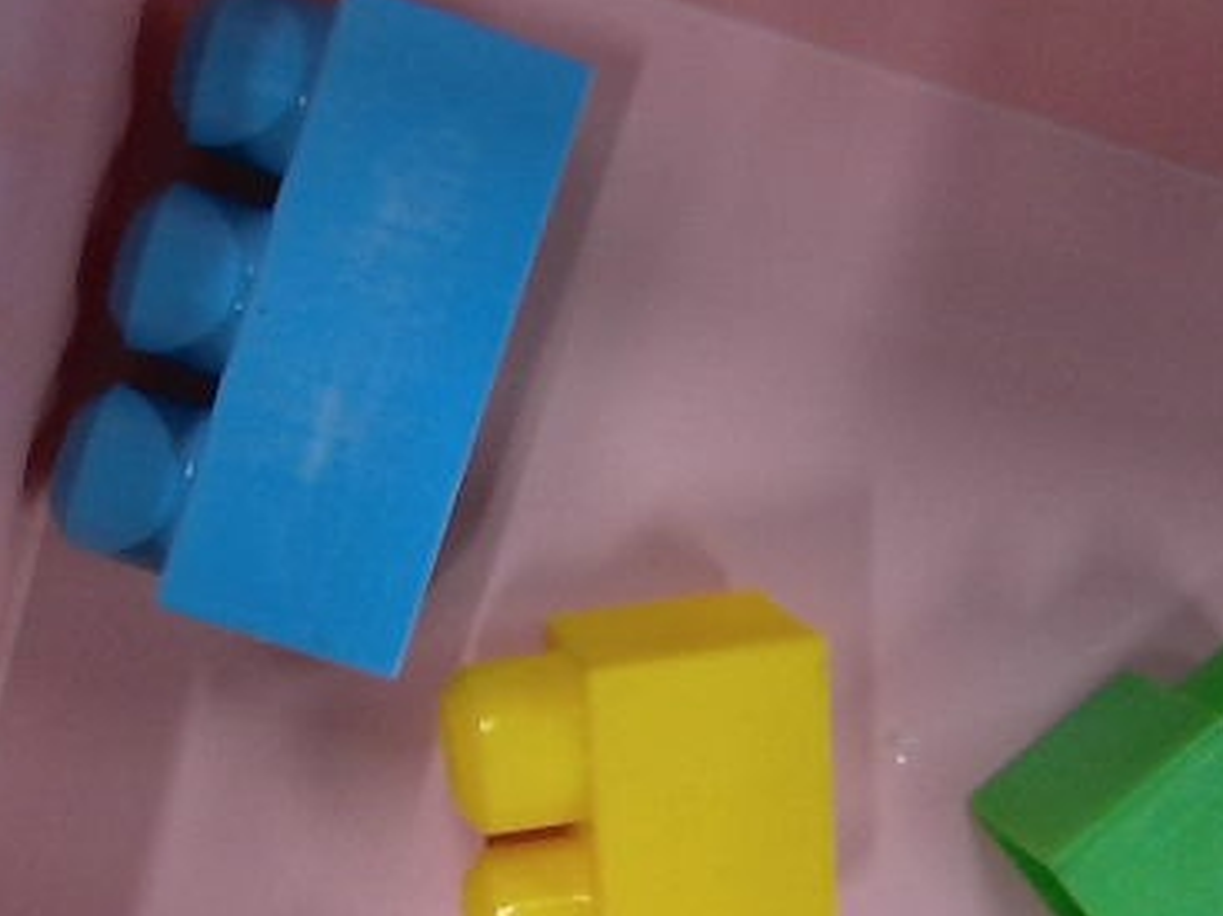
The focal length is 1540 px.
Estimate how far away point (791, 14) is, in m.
0.246
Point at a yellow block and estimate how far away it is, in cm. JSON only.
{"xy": [644, 767], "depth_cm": 23.6}
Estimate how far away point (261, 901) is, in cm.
26.6
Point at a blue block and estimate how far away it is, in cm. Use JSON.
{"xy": [348, 311], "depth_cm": 22.3}
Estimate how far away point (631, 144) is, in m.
0.257
